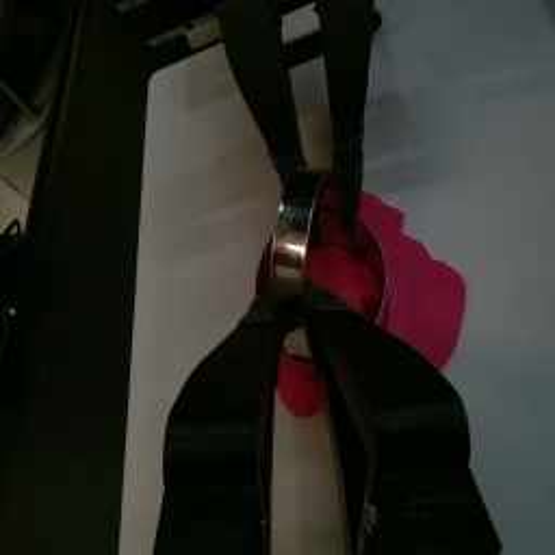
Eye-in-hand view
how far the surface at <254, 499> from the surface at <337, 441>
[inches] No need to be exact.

2 inches

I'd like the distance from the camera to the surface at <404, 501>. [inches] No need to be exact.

3 inches

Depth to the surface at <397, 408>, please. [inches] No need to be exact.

3 inches

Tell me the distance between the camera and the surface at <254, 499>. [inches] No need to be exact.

3 inches

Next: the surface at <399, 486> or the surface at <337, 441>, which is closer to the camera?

the surface at <399, 486>

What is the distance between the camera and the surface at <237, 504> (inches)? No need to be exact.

3 inches

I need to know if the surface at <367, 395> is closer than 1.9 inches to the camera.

no

